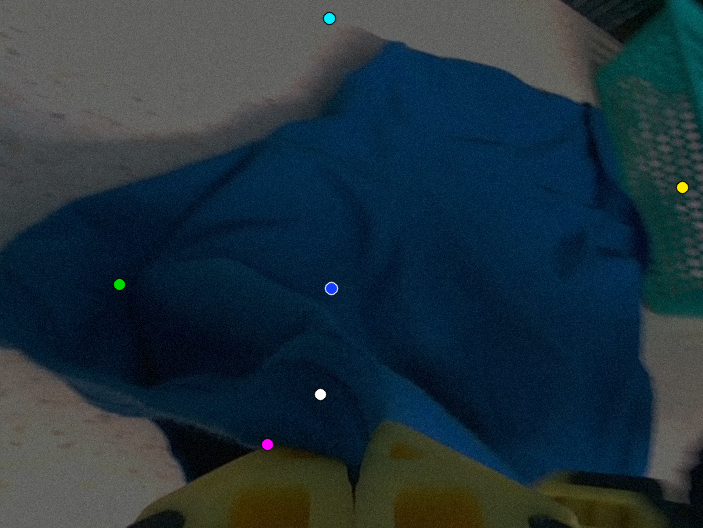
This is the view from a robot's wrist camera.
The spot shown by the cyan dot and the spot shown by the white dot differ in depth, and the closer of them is the spot shown by the white dot.
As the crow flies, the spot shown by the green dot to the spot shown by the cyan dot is 9 inches.
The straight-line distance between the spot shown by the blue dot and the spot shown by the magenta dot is 8 inches.
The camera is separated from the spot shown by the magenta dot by 3 inches.
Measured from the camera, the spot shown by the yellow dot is 20 inches away.
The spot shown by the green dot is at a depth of 9 inches.
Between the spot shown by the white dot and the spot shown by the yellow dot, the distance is 22 inches.
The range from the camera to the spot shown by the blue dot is 11 inches.
